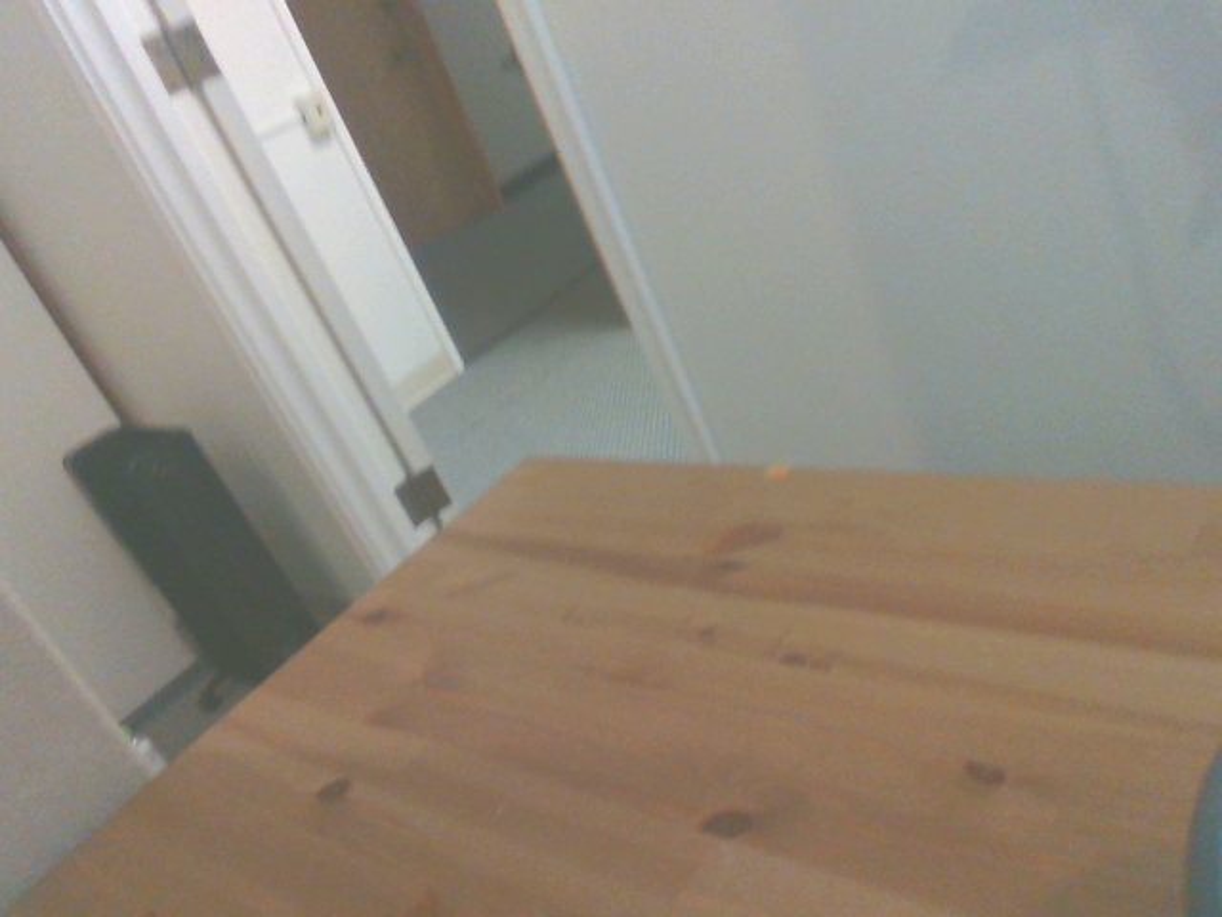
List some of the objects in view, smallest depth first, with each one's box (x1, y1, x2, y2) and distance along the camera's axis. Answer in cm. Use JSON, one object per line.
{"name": "white door", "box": [0, 246, 195, 718], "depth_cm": 248.3}
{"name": "white door", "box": [155, 0, 462, 411], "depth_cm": 351.4}
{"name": "brown wooden door", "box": [288, 0, 502, 248], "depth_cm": 602.0}

